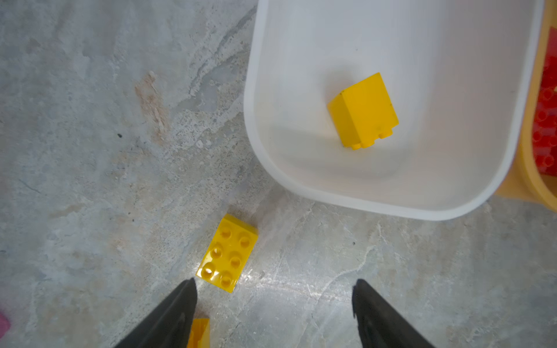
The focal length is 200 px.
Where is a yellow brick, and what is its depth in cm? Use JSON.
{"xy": [360, 109], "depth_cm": 14.1}
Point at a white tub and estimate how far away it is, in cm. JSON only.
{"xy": [451, 53], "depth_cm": 16.1}
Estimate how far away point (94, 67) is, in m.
0.160
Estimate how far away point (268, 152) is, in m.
0.108
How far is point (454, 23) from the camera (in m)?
0.163
